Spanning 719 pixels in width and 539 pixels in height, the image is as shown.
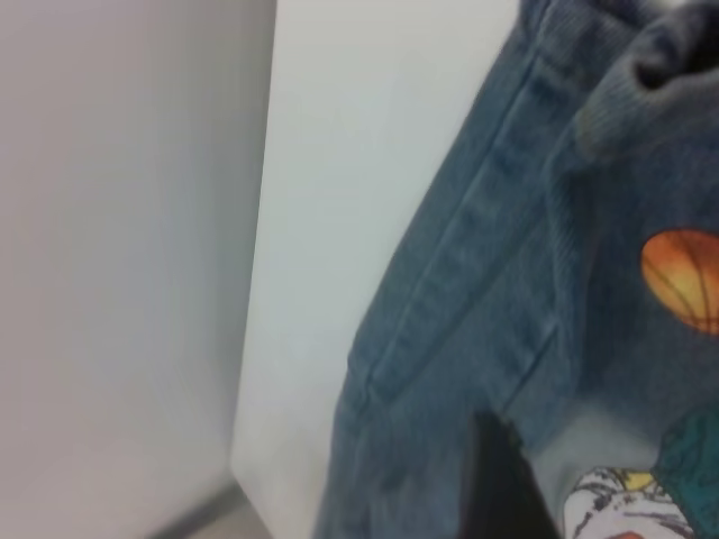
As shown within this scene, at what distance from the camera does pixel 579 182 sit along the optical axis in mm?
172

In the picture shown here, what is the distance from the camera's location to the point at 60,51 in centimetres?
24.8

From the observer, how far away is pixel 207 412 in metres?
0.62

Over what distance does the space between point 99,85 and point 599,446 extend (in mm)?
224

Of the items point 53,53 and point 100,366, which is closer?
point 53,53

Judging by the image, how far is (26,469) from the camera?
0.50 meters

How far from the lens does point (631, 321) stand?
18.5 centimetres

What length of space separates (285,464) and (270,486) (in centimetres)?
12.3

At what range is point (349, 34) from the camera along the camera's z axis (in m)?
0.22

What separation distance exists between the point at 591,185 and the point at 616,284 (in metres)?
0.03

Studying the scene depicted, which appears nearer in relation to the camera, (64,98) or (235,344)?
(64,98)

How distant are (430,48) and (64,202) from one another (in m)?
0.19

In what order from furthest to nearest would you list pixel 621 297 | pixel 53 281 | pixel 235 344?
pixel 235 344 > pixel 53 281 > pixel 621 297

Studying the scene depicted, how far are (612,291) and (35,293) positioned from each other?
28.1cm

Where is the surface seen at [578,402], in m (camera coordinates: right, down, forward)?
(0.069, 0.039, 0.212)

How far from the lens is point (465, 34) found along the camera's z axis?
182 mm

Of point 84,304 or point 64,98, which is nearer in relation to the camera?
point 64,98

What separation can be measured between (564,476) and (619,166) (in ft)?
0.39

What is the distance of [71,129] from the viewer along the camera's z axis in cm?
27.8

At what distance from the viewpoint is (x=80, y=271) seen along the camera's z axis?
35.4cm

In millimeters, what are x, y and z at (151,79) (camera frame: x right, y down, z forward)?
(-83, -81, 282)

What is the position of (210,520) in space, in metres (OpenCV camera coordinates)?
(-0.183, 0.315, 0.882)

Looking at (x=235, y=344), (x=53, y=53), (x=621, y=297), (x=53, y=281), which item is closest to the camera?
(x=621, y=297)
